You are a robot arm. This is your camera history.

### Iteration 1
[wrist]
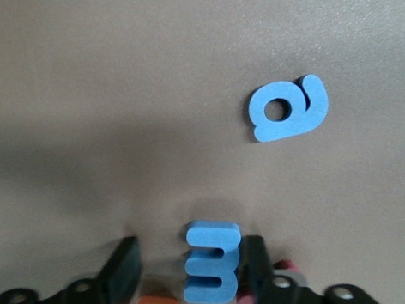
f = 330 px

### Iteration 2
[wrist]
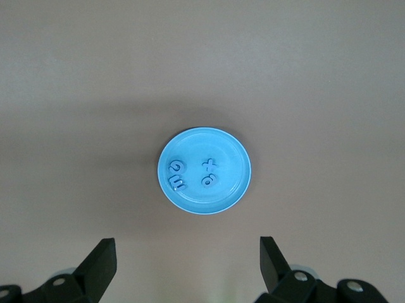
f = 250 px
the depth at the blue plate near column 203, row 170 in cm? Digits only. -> 53.9
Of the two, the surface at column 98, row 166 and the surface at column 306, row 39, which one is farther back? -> surface at column 98, row 166
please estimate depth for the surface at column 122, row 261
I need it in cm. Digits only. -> 61.3
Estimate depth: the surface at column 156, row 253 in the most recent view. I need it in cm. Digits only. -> 60.6
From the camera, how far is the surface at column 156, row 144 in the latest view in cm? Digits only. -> 52.8
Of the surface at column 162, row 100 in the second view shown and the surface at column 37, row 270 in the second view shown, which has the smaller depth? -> surface at column 162, row 100 in the second view shown
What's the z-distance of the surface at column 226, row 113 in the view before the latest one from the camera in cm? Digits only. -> 14.5
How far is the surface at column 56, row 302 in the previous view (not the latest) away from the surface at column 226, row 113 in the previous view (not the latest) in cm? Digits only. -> 9.5
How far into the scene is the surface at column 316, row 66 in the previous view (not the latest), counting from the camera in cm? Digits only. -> 14.0
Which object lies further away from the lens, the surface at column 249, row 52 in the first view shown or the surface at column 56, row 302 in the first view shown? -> surface at column 249, row 52 in the first view shown
